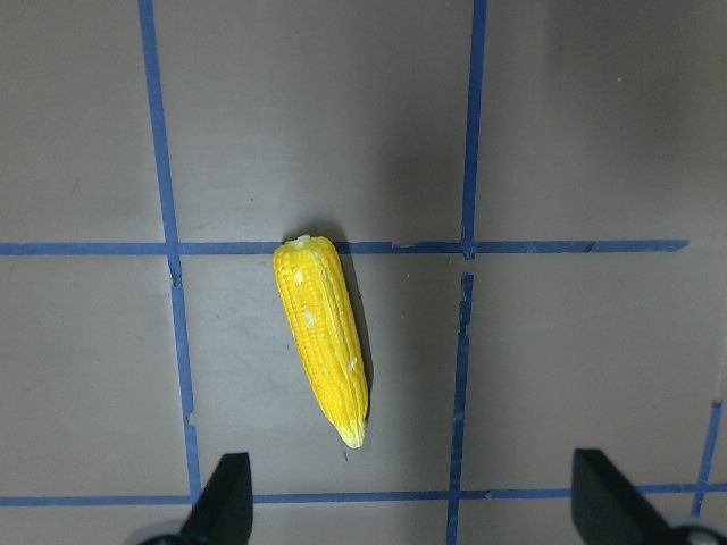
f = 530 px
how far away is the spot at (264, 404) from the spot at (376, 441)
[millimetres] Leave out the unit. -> 105
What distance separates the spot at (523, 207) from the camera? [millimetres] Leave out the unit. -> 417
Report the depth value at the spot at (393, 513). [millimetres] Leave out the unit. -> 491
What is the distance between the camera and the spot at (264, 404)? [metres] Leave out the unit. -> 0.456
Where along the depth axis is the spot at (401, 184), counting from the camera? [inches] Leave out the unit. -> 16.1
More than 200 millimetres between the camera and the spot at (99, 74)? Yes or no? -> Yes.
